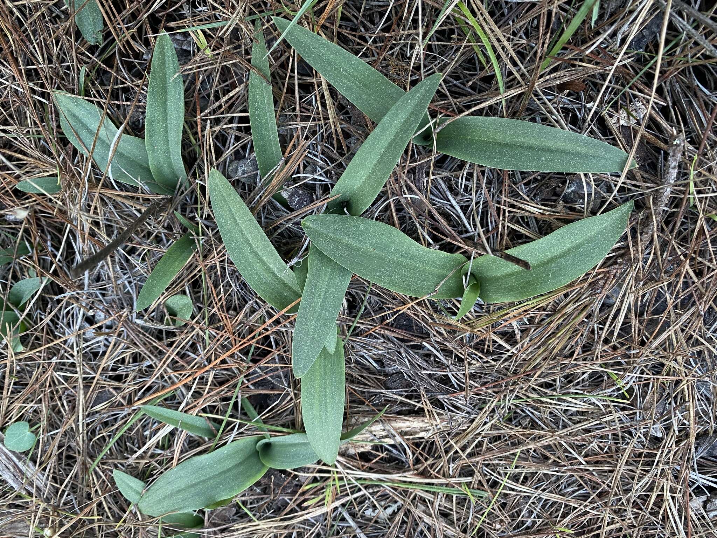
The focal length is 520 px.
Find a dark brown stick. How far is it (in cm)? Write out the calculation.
Position in the image: (116, 241)
Edge pixels: (71, 277), (168, 197)
Apparent size = sqrt((168 - 71)^2 + (277 - 197)^2) = 126 px
Physical size ≈ 5.5 cm
Depth = focal length * physical size / apparent size = 520 * 5.5 / 126 = 22.7 cm
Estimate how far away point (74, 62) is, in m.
0.315
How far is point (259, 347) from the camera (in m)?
0.338
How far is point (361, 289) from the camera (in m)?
0.319
